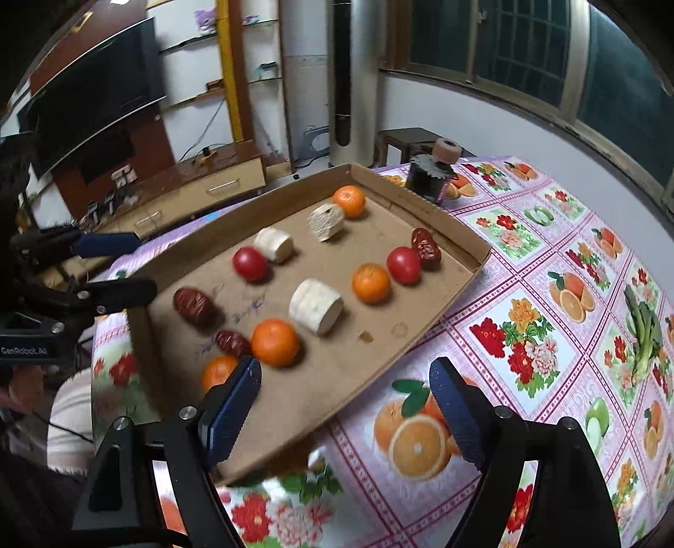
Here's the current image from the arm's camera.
Looking at pixel (224, 189) and pixel (520, 173), the camera sits closer to pixel (520, 173).
Checking pixel (474, 92) against pixel (540, 406), the farther from the camera turns out to be pixel (474, 92).
Of pixel (339, 85) and pixel (564, 325), the more remote from the camera is pixel (339, 85).
Pixel (128, 299) sits 111 millimeters from the camera.
